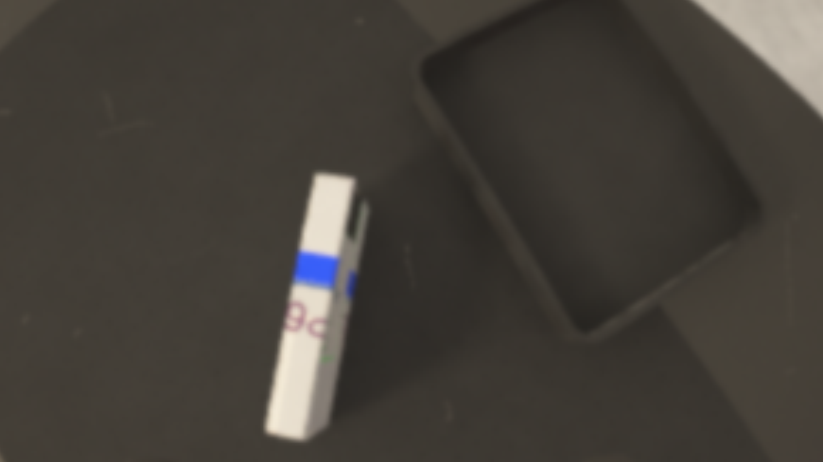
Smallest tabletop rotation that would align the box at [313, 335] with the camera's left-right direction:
80 degrees
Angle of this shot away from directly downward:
11 degrees
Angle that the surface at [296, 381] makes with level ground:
1 degree
